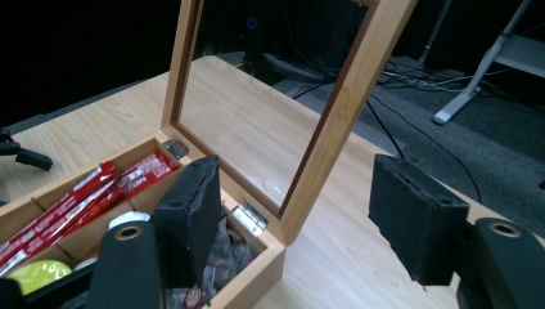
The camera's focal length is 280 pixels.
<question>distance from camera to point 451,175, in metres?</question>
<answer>1.26 meters</answer>
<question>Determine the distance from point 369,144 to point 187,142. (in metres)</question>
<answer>0.29 meters</answer>
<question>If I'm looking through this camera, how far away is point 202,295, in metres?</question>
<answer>0.24 meters</answer>
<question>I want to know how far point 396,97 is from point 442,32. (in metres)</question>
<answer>0.52 meters</answer>
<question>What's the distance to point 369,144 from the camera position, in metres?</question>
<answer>0.46 meters</answer>
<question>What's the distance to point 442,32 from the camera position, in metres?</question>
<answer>1.72 meters</answer>
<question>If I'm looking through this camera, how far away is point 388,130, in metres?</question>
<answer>1.46 meters</answer>
